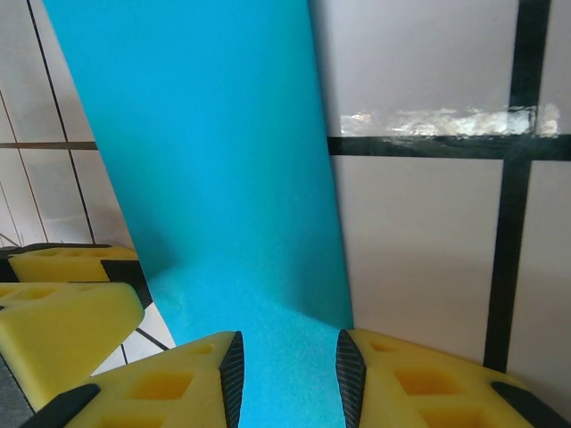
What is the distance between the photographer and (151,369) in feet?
0.229

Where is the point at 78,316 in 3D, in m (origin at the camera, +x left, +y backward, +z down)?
(0.065, -0.110, 0.031)

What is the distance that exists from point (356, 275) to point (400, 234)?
0.016m

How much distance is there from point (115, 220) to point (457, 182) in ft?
0.515

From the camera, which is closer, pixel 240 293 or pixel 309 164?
pixel 309 164

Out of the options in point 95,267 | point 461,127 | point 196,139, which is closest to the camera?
point 461,127

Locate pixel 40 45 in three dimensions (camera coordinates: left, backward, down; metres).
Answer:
(0.119, -0.170, -0.084)

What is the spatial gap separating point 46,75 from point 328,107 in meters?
0.169

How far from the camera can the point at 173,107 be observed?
104 mm

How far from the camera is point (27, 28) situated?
0.569 ft

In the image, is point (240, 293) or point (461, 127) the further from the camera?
point (240, 293)

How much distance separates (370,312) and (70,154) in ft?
0.582

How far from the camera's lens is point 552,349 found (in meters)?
0.061

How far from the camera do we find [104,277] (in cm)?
14.7

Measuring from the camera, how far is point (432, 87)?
0.203ft

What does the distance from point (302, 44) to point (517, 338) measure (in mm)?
71

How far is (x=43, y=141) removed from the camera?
0.683 ft

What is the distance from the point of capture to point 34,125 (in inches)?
8.30

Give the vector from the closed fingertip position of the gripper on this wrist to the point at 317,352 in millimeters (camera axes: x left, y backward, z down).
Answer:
(-7, -6, 4)

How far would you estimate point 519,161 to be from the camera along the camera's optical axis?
0.057 metres

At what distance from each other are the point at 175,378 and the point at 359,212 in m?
0.052

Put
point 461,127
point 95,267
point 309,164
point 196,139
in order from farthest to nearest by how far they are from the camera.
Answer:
point 95,267
point 196,139
point 309,164
point 461,127

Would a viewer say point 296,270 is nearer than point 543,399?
No

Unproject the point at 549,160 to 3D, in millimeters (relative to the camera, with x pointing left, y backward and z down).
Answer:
(-41, -54, -9)

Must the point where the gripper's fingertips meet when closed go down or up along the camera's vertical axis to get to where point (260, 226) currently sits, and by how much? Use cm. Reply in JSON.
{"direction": "up", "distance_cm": 3.2}

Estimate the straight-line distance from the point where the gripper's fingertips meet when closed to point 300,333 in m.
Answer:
0.009

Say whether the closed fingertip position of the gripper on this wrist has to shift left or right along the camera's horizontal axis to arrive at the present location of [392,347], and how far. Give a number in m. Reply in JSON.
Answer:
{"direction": "right", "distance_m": 0.022}
